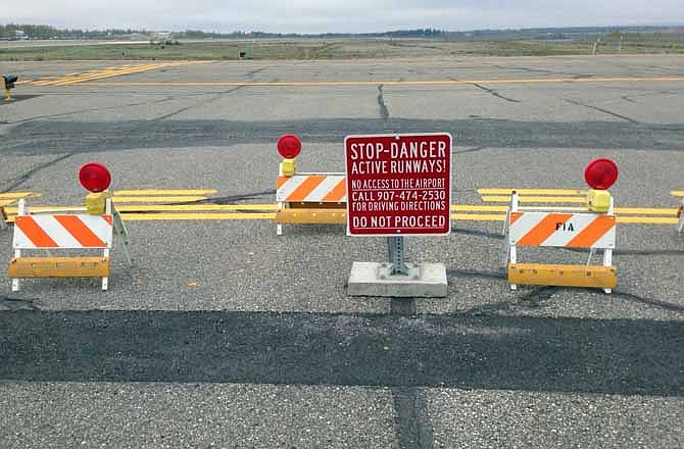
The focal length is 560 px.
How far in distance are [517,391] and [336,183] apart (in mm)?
3279

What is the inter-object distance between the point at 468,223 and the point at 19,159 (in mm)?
8221

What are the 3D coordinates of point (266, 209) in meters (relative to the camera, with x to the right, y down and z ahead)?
(-0.96, -0.19, 7.15)

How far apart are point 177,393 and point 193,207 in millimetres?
4110

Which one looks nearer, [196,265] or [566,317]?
[566,317]

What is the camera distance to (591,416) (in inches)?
126

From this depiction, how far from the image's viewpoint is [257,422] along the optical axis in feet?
10.5

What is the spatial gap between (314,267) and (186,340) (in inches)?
64.2

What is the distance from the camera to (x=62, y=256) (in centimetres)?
568

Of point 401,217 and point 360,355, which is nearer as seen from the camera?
point 360,355

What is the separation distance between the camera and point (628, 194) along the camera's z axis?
7617mm

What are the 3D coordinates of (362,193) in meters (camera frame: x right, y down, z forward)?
(0.17, -0.25, 4.55)

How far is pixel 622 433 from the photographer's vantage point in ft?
10.0

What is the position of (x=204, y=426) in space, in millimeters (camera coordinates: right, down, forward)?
(-776, 1140, 3168)

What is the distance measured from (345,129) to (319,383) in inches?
374

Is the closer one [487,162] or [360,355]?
[360,355]

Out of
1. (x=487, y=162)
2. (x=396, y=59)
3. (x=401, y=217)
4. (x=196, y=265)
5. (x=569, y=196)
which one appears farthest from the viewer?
(x=396, y=59)

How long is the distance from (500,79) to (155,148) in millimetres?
16016

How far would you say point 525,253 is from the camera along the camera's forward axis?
18.5ft

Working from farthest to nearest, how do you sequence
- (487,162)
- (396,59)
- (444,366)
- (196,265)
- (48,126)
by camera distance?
(396,59)
(48,126)
(487,162)
(196,265)
(444,366)

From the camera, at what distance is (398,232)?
462cm

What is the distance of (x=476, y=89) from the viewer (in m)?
19.4

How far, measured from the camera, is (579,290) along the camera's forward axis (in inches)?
189
